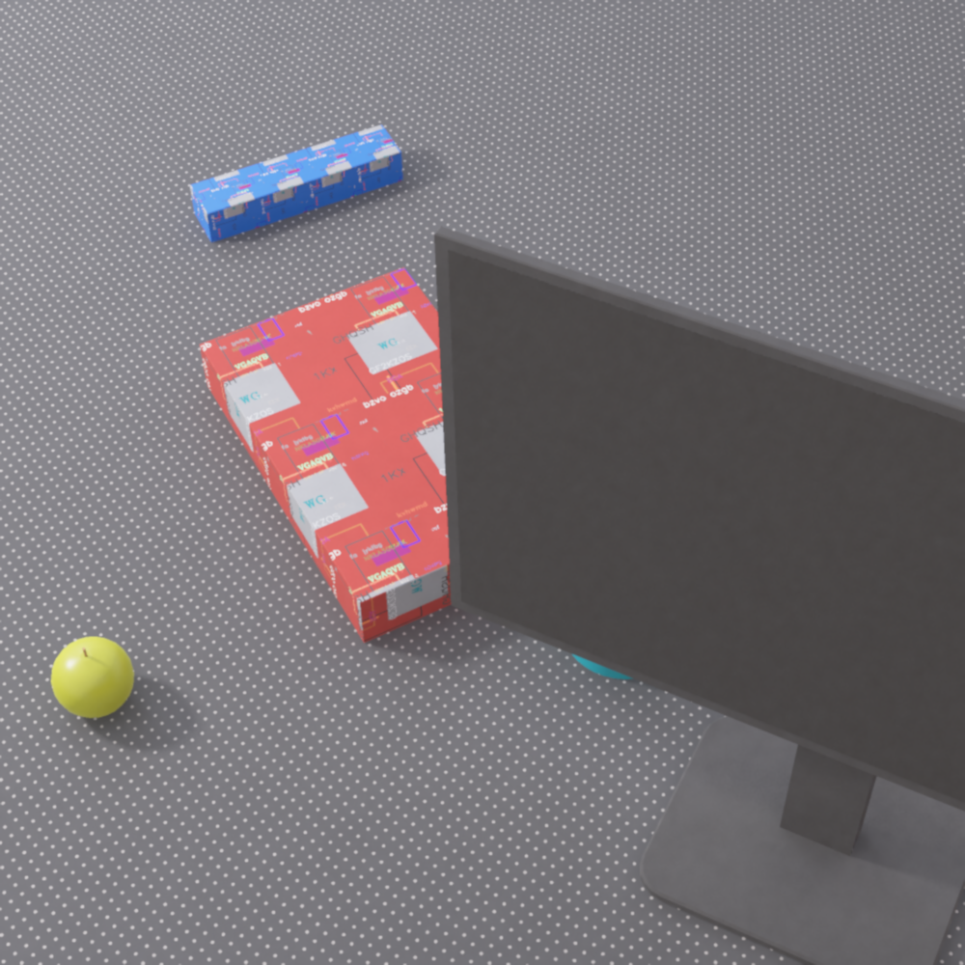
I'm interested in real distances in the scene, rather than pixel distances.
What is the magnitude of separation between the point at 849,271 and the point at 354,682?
65.3 centimetres

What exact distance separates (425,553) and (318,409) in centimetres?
18.4

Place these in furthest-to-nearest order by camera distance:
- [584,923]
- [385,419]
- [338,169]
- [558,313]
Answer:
1. [338,169]
2. [385,419]
3. [584,923]
4. [558,313]

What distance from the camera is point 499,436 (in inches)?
45.75

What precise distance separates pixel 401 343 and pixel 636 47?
1.823 feet

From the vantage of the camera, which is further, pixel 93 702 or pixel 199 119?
pixel 199 119

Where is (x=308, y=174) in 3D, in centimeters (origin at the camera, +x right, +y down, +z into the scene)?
(-17.2, -30.4, 180.0)

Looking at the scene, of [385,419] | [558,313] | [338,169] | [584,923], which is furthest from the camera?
[338,169]

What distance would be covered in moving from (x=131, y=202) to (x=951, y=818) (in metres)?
1.000

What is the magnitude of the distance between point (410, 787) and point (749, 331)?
0.545 metres

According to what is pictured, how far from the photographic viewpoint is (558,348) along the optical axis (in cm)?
107.6

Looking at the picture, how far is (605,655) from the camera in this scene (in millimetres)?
1285

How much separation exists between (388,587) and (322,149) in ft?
1.856

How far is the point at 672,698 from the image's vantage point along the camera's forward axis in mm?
1445

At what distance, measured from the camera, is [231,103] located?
1.933 meters

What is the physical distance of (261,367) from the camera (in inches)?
63.31

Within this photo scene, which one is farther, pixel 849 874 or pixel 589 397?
pixel 849 874

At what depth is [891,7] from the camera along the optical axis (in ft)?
6.647

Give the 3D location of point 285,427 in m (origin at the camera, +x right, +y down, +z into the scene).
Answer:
(-0.169, -0.047, 1.561)

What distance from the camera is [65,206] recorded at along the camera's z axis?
1.831 m

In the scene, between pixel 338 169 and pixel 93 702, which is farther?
pixel 338 169

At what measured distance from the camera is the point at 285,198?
1795mm

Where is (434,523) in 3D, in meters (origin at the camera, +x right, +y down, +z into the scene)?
(-0.039, 0.034, 1.492)
